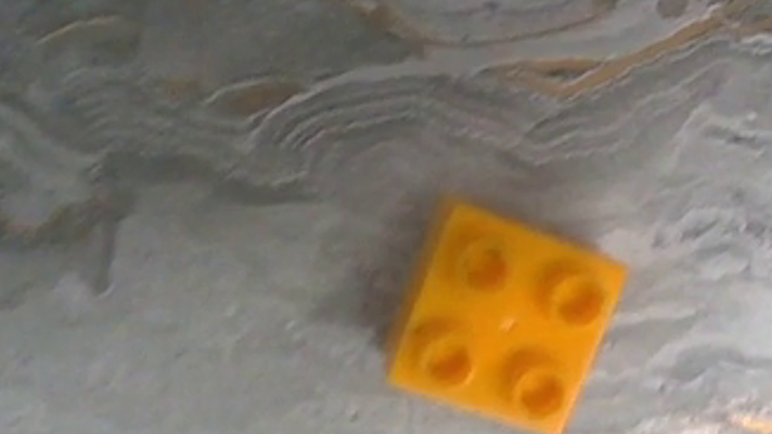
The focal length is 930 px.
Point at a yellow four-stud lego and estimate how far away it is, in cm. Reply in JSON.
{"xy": [503, 316], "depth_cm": 15.1}
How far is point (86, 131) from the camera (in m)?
0.156
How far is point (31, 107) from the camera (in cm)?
15.4
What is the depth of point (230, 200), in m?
0.161
